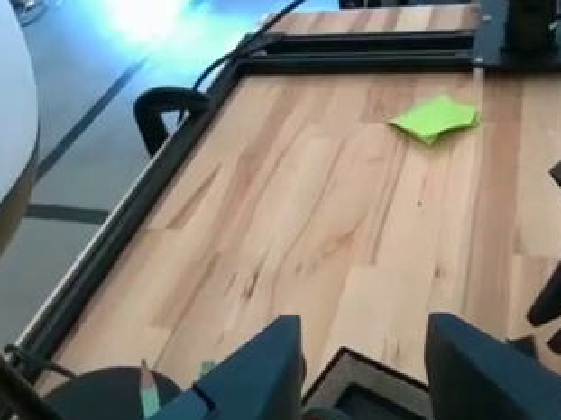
**Question:** the depth at the spot at <91, 395>? Answer in a sentence.
**Answer:** It's roughly 41.8 centimetres from the lens.

**Question:** Depth estimate for the spot at <148, 199>, please. Answer in a sentence.
**Answer:** The spot at <148, 199> sits about 62.0 centimetres away.

**Question:** From where this photo was taken, how far away is the spot at <560, 237>? Tell me briefly.
**Answer:** Around 47.4 centimetres.

